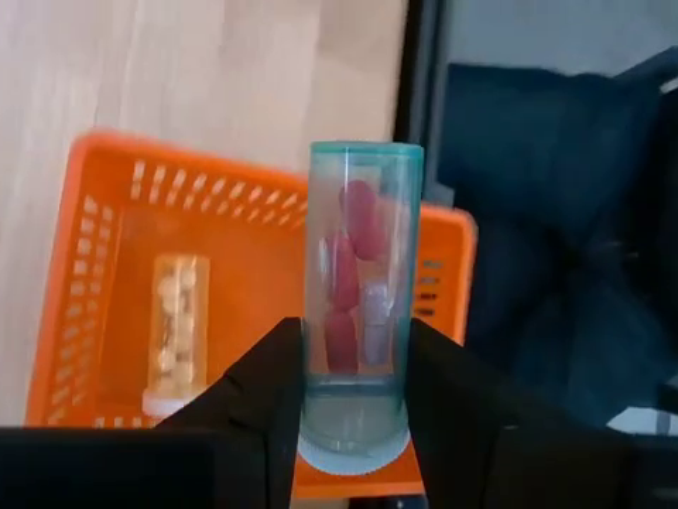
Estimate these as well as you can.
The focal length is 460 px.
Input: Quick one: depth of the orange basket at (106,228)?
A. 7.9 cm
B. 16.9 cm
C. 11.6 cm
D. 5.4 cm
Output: B
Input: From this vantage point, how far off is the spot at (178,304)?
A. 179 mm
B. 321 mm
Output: A
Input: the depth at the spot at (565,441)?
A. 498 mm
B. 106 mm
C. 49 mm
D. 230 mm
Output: C
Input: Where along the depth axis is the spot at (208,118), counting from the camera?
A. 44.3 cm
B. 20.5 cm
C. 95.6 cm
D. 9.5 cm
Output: B
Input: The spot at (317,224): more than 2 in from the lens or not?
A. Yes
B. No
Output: A
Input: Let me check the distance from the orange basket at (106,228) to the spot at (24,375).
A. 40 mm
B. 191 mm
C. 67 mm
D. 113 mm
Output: C
